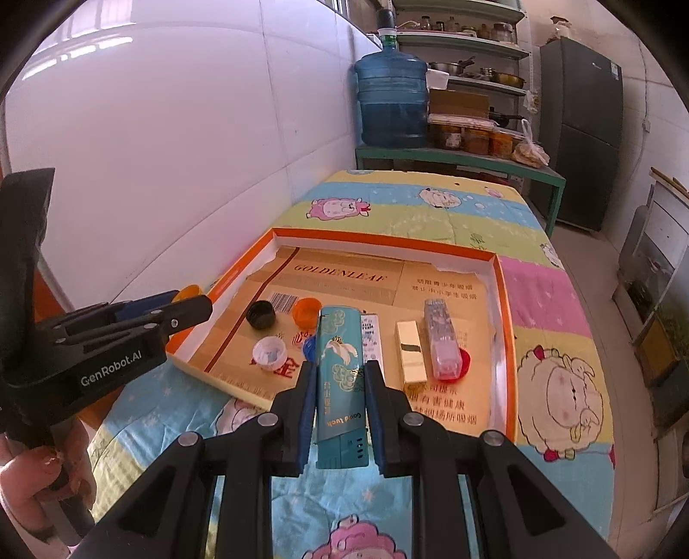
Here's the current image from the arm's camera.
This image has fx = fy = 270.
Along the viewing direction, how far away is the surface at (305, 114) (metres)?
0.50 metres
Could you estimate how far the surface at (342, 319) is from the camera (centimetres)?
13 centimetres
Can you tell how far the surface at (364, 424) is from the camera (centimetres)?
10 centimetres
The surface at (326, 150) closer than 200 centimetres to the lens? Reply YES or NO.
YES
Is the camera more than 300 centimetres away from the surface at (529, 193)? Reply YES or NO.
NO
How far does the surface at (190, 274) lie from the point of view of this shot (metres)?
0.31 metres
